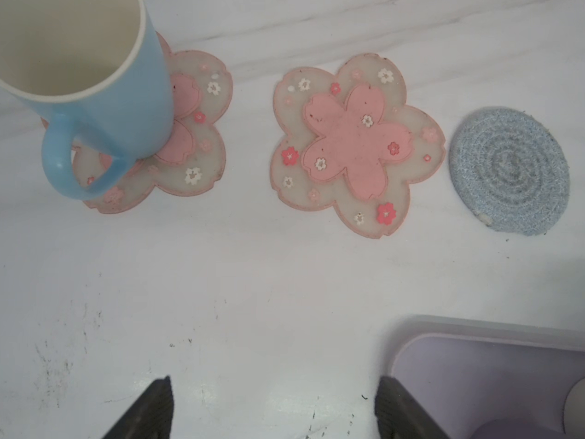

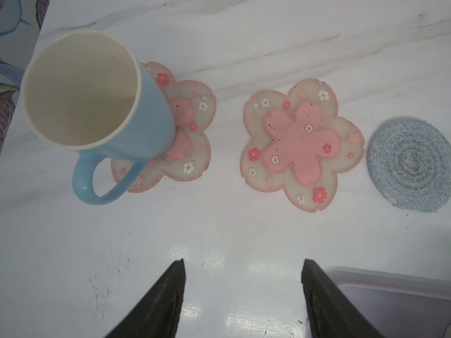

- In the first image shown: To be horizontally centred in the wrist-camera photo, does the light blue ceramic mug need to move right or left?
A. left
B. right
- B
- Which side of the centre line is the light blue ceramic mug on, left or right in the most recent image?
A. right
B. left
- B
